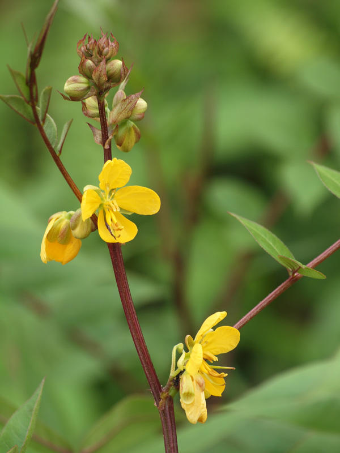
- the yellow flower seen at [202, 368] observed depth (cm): 24.1
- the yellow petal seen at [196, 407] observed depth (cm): 23.1
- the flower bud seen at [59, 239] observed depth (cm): 25.2
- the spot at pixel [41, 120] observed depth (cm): 23.2
